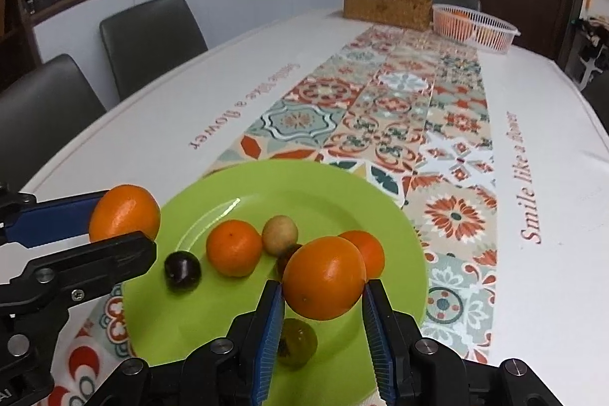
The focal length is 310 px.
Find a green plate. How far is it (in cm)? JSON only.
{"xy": [325, 199], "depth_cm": 25.7}
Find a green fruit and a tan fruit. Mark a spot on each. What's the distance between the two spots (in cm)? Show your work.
Green fruit: pixel (298, 343), depth ≈ 15.9 cm
Tan fruit: pixel (281, 233), depth ≈ 21.4 cm
Gap across the image ≈ 6.0 cm
Depth gap = 21.4 - 15.9 = 5.5 cm
Straight-line distance = √(gap across the image² + depth gap²) = √(6.0² + 5.5²) = 8.1 cm
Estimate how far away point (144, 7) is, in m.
0.755
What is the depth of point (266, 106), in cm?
40.1
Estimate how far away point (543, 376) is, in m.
0.155
